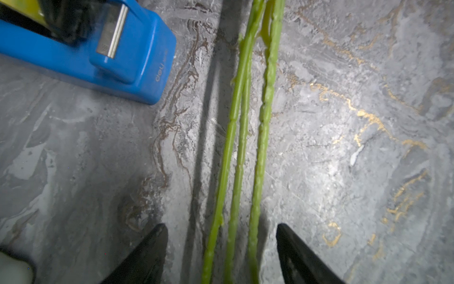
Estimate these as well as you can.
Query: Range to the bright blue plastic tape dispenser?
1: 16.9 centimetres 2: 36.5 centimetres 3: 3.6 centimetres 4: 7.8 centimetres
Result: 4
Query: Is the gripper's aim off the bright blue plastic tape dispenser by no more than 5 centimetres?
1: No 2: Yes
Result: 1
